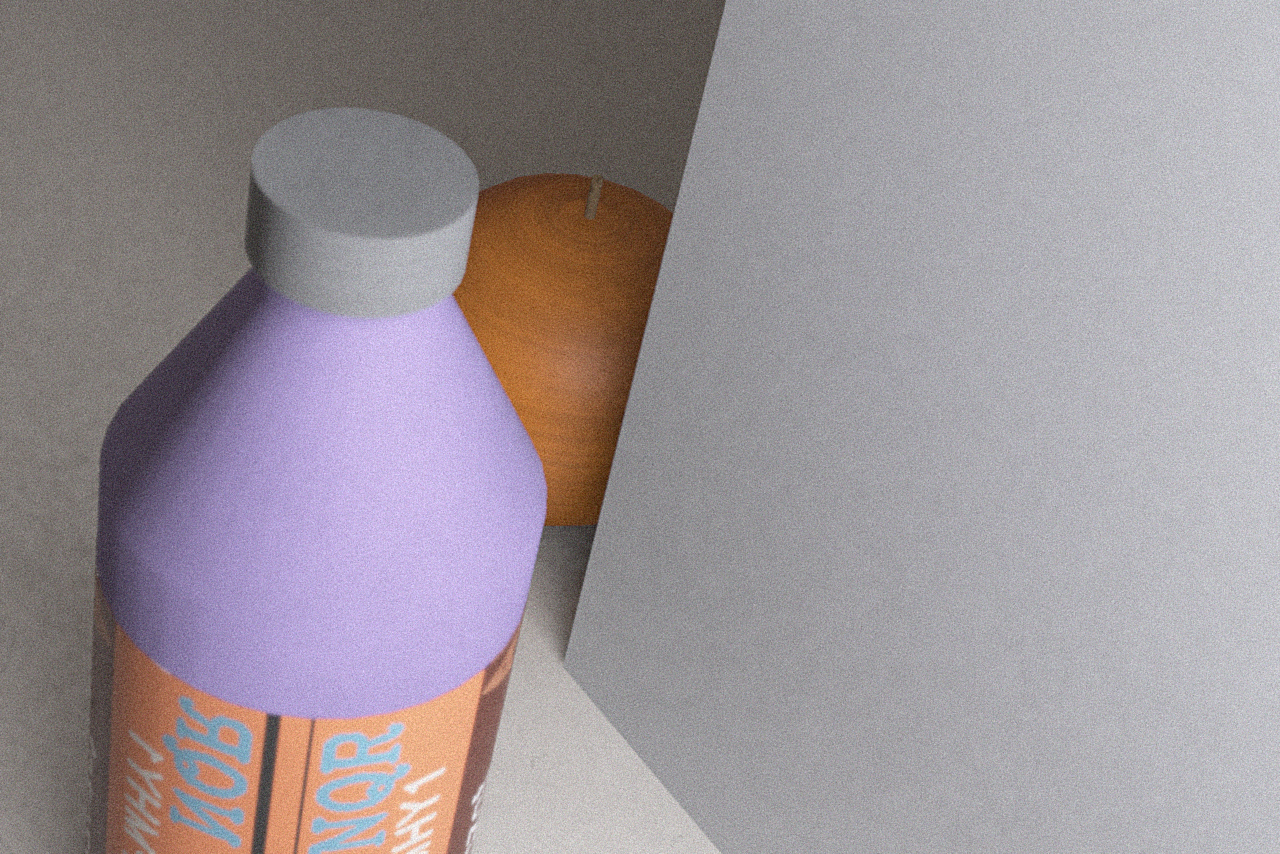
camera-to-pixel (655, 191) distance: 610mm.
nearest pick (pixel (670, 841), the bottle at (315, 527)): The bottle at (315, 527).
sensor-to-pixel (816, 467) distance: 372mm.
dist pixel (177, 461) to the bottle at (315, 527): 22mm.
